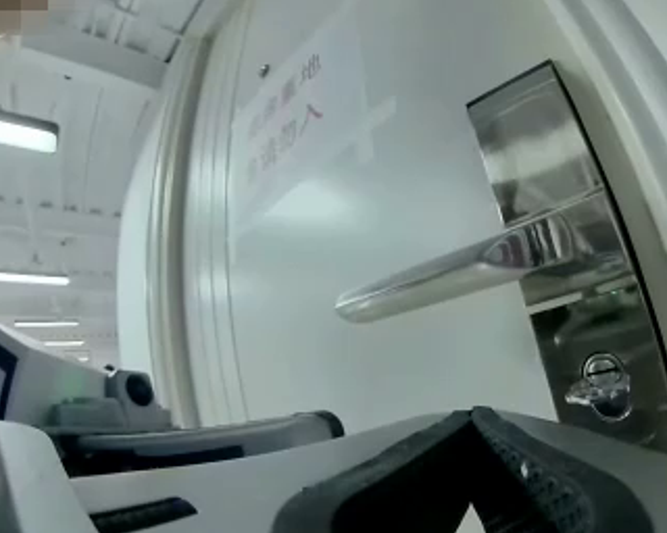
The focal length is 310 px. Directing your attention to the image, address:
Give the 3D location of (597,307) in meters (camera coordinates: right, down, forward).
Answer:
(0.126, 0.022, 0.116)

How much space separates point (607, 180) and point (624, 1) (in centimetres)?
10.3

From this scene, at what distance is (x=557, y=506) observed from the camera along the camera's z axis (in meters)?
0.048

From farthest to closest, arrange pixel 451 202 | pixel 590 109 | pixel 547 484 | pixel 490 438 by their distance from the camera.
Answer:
pixel 451 202 > pixel 590 109 > pixel 490 438 > pixel 547 484

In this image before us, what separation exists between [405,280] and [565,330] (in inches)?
3.50

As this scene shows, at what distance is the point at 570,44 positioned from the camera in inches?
5.31

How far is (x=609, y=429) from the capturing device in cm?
10.5

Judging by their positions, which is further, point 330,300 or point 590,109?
point 330,300

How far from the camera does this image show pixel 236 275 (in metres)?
0.468

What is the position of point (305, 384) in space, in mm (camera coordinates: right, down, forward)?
(-33, 119, 328)

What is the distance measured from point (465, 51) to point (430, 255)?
165 millimetres

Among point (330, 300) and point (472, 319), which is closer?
point (472, 319)

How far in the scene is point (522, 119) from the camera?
15.8 centimetres

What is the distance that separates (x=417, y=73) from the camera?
0.780ft

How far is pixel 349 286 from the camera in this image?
0.917 feet

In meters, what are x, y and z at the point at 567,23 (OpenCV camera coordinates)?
(0.120, -0.145, 0.117)

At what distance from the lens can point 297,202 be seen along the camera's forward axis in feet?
1.172

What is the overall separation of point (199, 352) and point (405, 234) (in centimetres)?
50.8

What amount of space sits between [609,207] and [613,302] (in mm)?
51

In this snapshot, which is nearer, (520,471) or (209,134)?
(520,471)

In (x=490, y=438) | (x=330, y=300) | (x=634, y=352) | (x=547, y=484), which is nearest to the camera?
(x=547, y=484)

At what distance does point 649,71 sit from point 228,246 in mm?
520

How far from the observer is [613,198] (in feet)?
0.377
